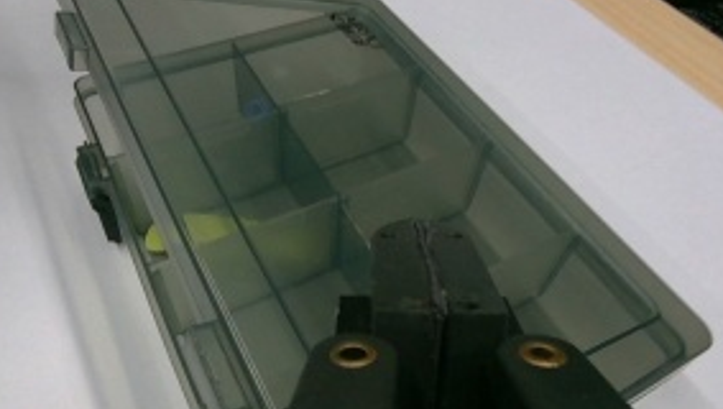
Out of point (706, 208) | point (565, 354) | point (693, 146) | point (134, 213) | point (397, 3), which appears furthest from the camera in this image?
point (397, 3)

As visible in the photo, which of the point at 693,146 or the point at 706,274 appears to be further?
the point at 693,146

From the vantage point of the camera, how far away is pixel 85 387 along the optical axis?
0.180 meters

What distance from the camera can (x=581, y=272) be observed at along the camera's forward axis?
188 millimetres

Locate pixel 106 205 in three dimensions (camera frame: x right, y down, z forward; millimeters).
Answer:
(-91, 1, 199)

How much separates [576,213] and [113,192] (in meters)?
0.157

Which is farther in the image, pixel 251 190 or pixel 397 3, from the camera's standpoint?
pixel 397 3

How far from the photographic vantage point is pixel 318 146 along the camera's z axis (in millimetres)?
238

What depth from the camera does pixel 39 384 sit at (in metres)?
0.180

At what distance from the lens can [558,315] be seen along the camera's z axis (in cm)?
20.5

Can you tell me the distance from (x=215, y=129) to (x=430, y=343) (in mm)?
154

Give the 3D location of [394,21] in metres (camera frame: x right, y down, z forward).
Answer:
(0.015, -0.081, 0.251)

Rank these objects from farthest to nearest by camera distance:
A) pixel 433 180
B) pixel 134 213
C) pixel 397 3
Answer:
pixel 397 3 → pixel 433 180 → pixel 134 213

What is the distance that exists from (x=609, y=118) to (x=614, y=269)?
0.142 meters

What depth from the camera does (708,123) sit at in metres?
0.295

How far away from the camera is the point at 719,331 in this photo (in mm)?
212

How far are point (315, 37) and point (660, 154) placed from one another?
17.9 centimetres

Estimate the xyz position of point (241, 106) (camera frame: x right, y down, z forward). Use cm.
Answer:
(-4.6, -3.8, 21.8)

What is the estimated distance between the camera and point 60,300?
20.0 cm

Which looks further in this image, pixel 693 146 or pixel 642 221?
pixel 693 146

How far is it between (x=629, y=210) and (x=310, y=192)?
0.144 meters

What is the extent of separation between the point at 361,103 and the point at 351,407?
0.185 meters

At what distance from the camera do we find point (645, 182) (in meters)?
0.262
